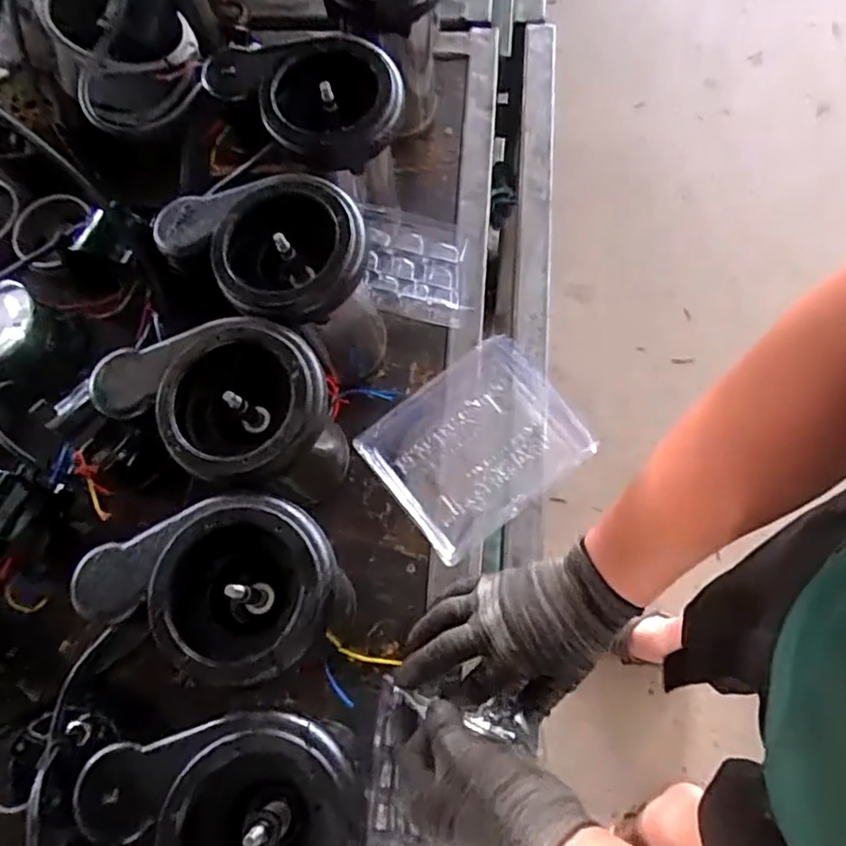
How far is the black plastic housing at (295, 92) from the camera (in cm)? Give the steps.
Endpoints: (203, 88), (404, 88)
Real size ≈ 17.1 cm
Size in pixels = 404 - 203 = 201 px
Focal length ≈ 650 px
Distance = focal length * real size / size in pixels = 650 * 17.1 / 201 = 55.3 cm
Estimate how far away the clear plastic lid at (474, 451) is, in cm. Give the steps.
Endpoints: (400, 508), (554, 386)
Real size ≈ 18.3 cm
Size in pixels = sqrt((554 - 400)^2 + (508 - 386)^2) = 196 px
Distance = focal length * real size / size in pixels = 650 * 18.3 / 196 = 60.7 cm
